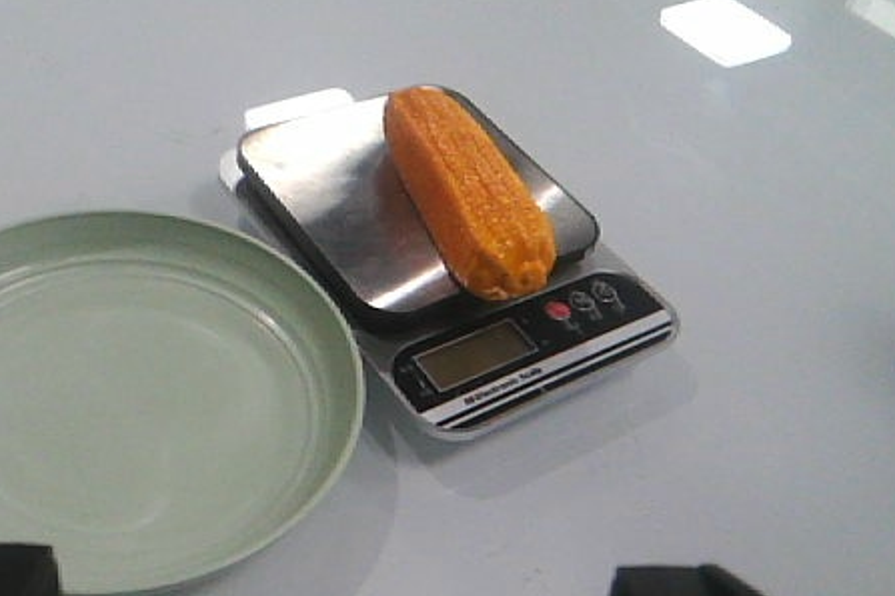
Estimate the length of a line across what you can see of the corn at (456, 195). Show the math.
Real span ≈ 4.3 cm
Endpoints: (421, 215), (511, 166)
Span in the image = √((511 − 421)² + (215 − 166)²) = 102 px
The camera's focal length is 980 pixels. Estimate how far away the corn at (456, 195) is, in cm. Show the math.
Depth = focal length × real span ÷ span in the image = 980 × 4.3 ÷ 102 = 41.3 cm
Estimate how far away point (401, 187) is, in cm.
47.1
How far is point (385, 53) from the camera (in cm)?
62.3
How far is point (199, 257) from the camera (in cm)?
45.3
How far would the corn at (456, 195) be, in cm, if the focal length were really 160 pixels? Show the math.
Depth = focal length × real span ÷ span in the image = 160 × 4.3 ÷ 102 = 6.7 cm
